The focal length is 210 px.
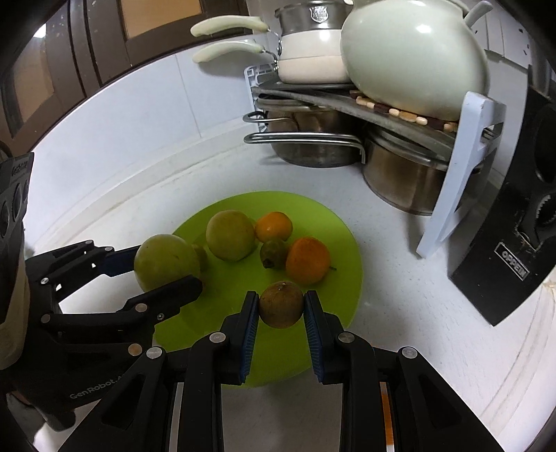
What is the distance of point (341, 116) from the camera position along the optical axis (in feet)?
0.83

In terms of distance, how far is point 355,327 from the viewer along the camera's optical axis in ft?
0.53

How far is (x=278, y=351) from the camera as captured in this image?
5.74 inches

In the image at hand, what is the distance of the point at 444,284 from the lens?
6.58 inches

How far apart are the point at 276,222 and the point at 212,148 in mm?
296

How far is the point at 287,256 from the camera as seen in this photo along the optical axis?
182 millimetres

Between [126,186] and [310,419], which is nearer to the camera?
[310,419]

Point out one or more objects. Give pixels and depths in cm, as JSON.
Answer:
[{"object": "small dark green fruit", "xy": [273, 253], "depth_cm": 19.2}, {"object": "small brown fruit", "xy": [281, 304], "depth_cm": 10.6}, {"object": "yellow-green fruit", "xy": [230, 235], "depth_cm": 19.3}]

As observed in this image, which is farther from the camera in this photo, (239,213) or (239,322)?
(239,213)

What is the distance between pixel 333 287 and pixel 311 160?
216 millimetres

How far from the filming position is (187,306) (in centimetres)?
18.8

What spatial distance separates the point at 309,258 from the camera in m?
0.17

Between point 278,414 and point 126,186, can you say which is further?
point 126,186

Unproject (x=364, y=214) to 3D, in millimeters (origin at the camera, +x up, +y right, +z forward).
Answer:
(29, 100, 247)

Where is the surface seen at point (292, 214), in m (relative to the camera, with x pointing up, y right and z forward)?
(0.027, 0.012, 0.242)

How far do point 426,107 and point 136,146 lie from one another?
1.535 ft

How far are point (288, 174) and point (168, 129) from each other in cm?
26.7

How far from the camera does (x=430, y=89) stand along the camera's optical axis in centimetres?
10.1
